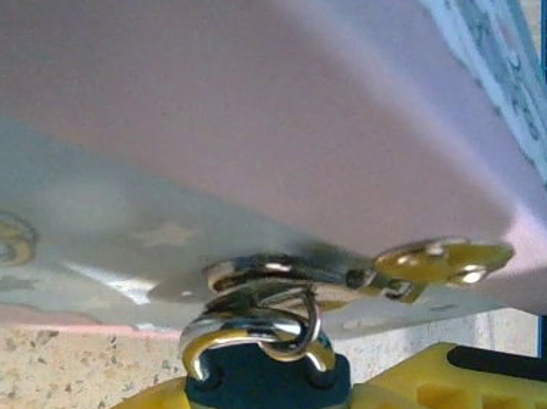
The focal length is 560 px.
Tell me how far into the scene the spot at pixel (x=404, y=385) sits, measured from the camera. Answer in a sentence. Answer: The camera depth at the spot at pixel (x=404, y=385) is 113 mm.
Which is closest to the camera between the spot at pixel (x=272, y=316) and the spot at pixel (x=55, y=348)? Answer in a sentence. Answer: Between the spot at pixel (x=272, y=316) and the spot at pixel (x=55, y=348), the one closer to the camera is the spot at pixel (x=272, y=316).
So how far is the spot at pixel (x=396, y=368) from the spot at pixel (x=272, y=316)? Answer in a sentence. Answer: The estimated distance from the spot at pixel (x=272, y=316) to the spot at pixel (x=396, y=368) is 52 mm.
Range to the spot at pixel (x=198, y=342)? Answer in a sentence. Answer: The camera sees the spot at pixel (x=198, y=342) at a depth of 76 mm.
distance camera the spot at pixel (x=396, y=368)
Answer in a sentence. Answer: The spot at pixel (x=396, y=368) has a depth from the camera of 116 mm.
